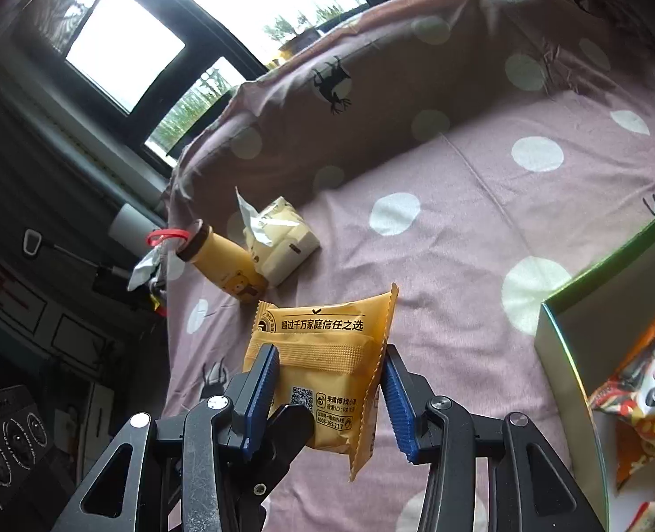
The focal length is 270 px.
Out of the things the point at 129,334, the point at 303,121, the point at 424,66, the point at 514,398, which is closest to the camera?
the point at 514,398

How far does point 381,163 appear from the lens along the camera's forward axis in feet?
1.31

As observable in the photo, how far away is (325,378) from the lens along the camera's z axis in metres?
0.10

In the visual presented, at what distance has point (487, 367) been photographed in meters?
0.17

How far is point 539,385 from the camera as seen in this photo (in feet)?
0.44

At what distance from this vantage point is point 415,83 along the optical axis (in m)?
0.35

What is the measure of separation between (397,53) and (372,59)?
4.3 cm

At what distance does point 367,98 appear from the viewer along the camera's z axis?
0.38 metres

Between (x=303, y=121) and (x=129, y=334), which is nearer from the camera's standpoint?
(x=303, y=121)

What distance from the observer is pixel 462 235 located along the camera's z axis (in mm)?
245

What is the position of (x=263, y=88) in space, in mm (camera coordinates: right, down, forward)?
(-124, -350, 443)

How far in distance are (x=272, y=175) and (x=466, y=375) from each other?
45.4cm

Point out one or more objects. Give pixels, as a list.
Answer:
- green box [564, 355]

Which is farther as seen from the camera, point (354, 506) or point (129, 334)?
point (129, 334)

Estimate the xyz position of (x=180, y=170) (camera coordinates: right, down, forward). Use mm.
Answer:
(-346, -231, 552)

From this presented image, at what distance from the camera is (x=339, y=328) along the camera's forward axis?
108mm

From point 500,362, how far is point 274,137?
473mm

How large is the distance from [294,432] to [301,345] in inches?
1.48
